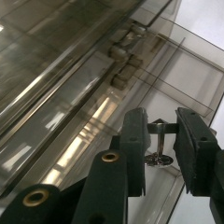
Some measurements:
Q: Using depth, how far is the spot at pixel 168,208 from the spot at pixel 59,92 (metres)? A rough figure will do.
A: Approximately 0.13 metres.
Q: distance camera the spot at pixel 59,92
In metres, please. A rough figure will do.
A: I'd estimate 0.11 metres.
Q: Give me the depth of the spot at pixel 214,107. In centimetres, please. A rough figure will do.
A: Its depth is about 21 centimetres.
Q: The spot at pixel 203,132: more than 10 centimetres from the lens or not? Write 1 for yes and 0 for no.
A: 0
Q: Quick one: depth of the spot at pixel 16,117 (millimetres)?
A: Its depth is about 97 millimetres.
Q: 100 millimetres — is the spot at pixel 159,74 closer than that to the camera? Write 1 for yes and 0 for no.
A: 0
